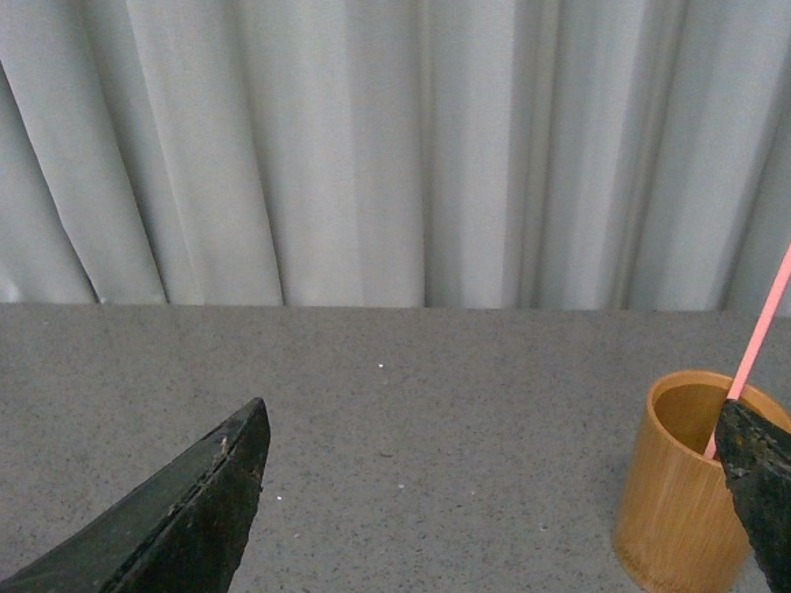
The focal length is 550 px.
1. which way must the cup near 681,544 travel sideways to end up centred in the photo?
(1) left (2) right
1
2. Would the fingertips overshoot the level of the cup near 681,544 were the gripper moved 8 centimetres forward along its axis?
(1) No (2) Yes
1
